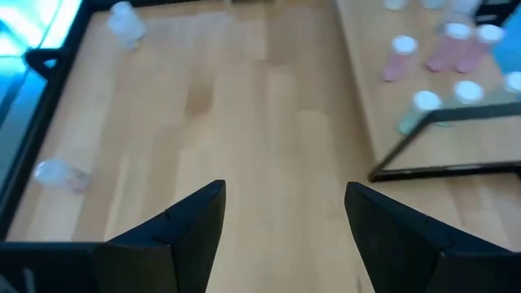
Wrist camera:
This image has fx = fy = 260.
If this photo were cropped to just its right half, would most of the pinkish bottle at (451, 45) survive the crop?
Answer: yes
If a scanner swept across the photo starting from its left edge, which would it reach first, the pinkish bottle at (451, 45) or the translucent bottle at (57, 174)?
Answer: the translucent bottle
